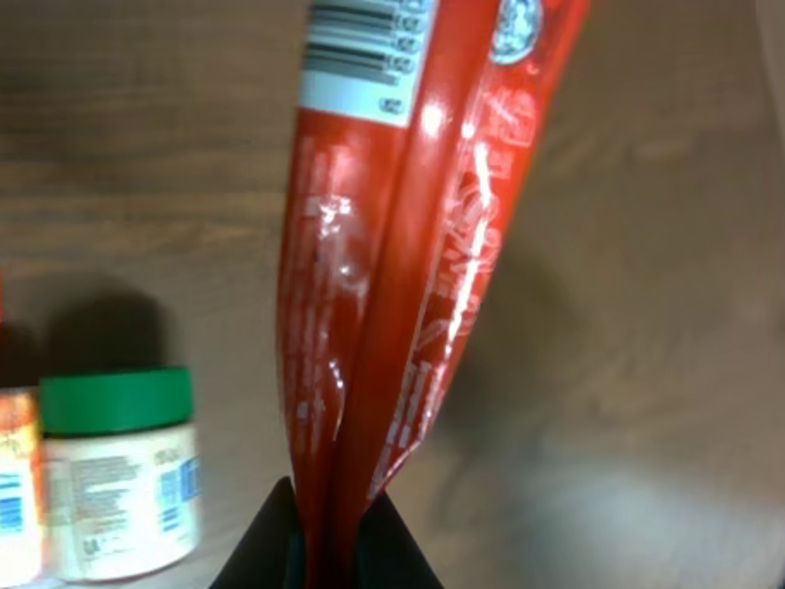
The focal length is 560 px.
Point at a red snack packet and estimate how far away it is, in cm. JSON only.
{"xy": [431, 74], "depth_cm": 6.5}
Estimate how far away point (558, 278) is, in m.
0.45
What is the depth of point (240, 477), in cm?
31.6
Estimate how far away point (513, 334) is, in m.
0.42
